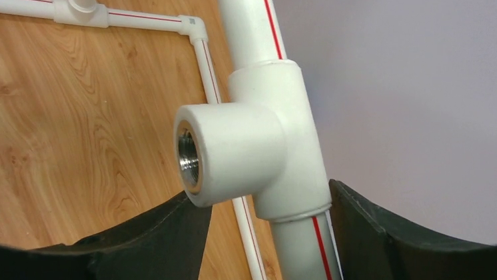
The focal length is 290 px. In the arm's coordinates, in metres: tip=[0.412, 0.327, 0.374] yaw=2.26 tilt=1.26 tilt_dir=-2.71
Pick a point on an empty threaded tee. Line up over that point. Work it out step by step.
Empty threaded tee: pixel (240, 155)
Spot straight below the gripper: (261, 186)
Offset right in the image ≈ -0.036 m
Offset up in the image ≈ 0.001 m
Image right, in the arm's axes = (cos(yaw), sin(yaw)) = (cos(2.26), sin(2.26)) = (-0.636, 0.772)
Image up, in the arm's axes = (-sin(yaw), cos(yaw)) = (-0.772, -0.636)
Move = offset right × image right + offset up × image up = -0.036 × (-0.636, 0.772) + 0.001 × (-0.772, -0.636) = (0.022, -0.028) m
Goal = tip + move = (0.412, 0.327) + (0.022, -0.028) = (0.434, 0.299) m
Distance to move = √(0.022² + (-0.028)²) = 0.036 m
Lined up before moving (within 0.02 m)? 0.036 ≥ 0.02, so no
